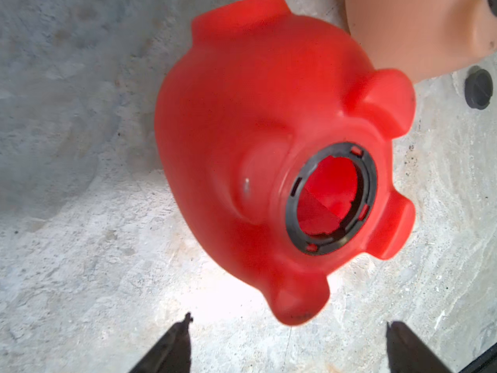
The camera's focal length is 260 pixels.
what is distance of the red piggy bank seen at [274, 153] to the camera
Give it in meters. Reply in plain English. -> 0.086 m from the camera.
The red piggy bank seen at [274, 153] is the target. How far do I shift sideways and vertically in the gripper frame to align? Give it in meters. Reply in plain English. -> It's 0.004 m left and 0.057 m up in the gripper's frame.
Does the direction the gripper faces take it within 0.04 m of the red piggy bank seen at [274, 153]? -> no
